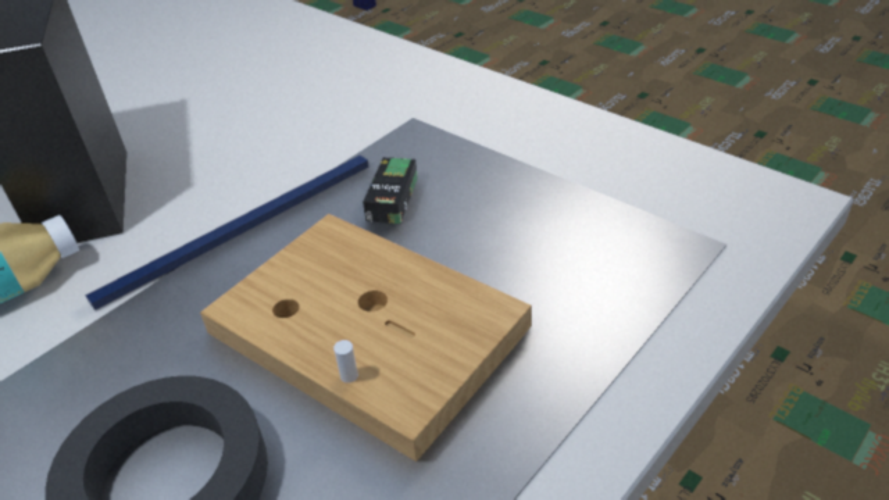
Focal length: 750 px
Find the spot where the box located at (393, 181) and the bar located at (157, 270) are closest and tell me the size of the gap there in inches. 0.9 in.
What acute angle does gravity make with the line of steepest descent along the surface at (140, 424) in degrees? 0°.
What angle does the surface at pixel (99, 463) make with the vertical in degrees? 0°.
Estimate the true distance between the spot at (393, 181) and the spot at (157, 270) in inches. 7.6 in.
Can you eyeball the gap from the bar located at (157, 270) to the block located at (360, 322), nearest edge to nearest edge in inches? 2.1 in.
